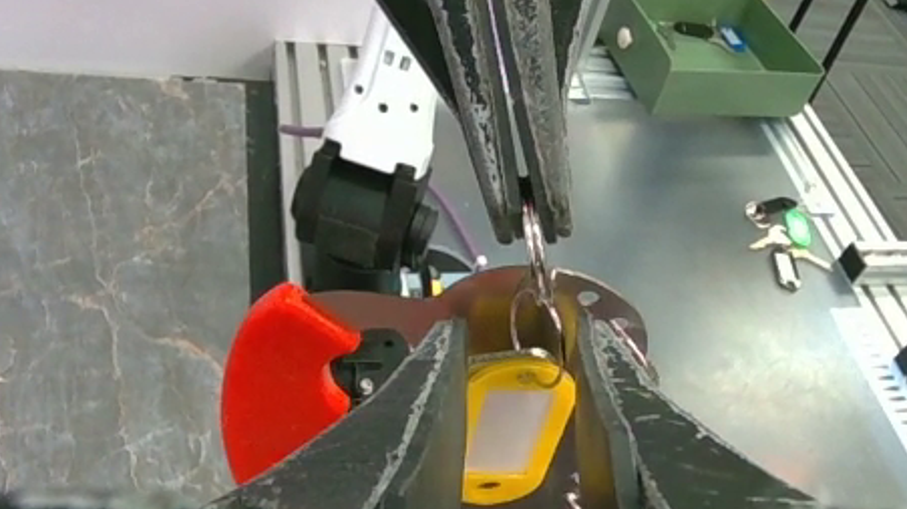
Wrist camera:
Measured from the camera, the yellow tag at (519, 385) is 6 inches away.
